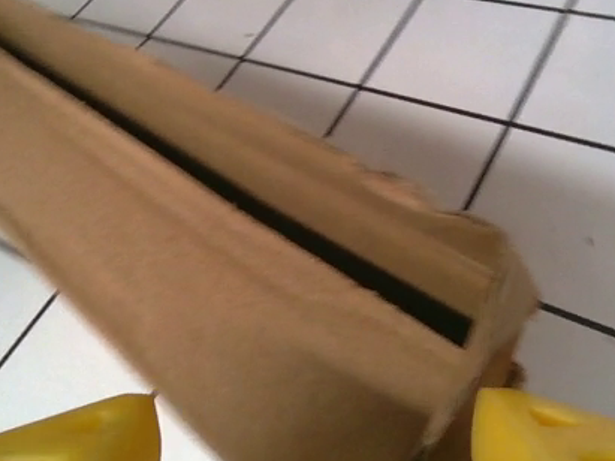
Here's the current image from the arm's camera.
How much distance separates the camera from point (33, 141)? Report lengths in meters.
0.192 meters from the camera.

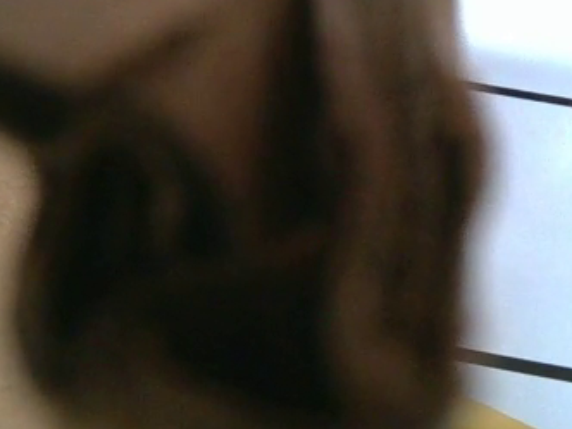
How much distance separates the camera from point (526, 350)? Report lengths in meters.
0.188 meters from the camera.

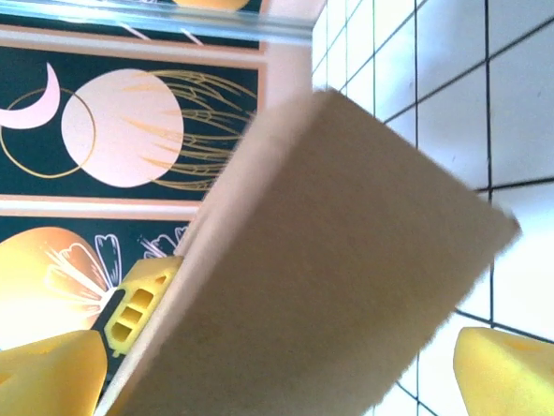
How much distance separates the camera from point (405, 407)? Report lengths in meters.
0.385 meters from the camera.

